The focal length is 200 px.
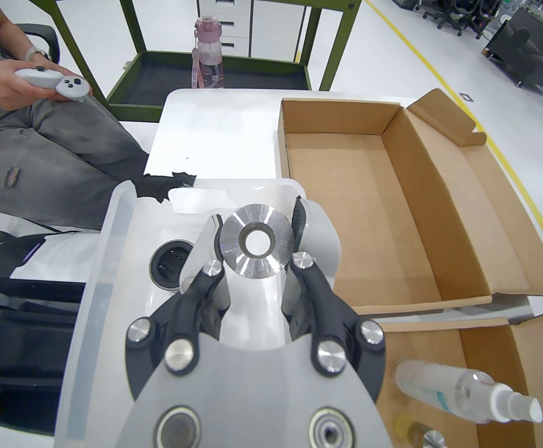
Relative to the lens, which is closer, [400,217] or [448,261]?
[448,261]

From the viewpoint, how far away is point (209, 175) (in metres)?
0.340

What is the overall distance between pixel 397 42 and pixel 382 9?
42.71 inches

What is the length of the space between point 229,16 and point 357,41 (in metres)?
1.331

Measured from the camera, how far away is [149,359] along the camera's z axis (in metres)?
0.062

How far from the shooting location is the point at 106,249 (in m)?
0.182

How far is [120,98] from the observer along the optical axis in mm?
646

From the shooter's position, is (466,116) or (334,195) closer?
(334,195)

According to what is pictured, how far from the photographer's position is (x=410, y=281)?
0.265m

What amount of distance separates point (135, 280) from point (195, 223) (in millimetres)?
103

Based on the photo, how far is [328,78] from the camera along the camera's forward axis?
1.614 feet

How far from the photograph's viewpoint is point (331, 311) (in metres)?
0.070

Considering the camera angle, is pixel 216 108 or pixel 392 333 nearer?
pixel 392 333

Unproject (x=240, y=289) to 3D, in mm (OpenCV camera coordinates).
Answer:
(-31, 95, 259)

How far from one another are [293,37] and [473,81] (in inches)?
74.89

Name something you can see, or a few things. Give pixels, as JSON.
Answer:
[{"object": "metal disc", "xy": [256, 242]}]

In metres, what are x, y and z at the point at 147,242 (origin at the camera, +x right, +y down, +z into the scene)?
(-0.163, 0.037, 0.280)

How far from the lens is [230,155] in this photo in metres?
0.359
